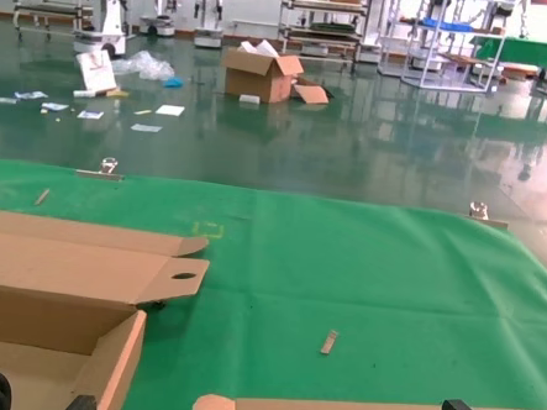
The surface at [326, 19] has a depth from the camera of 6.0 meters.
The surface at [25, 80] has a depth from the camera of 3.9 meters.
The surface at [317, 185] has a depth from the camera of 2.8 meters.
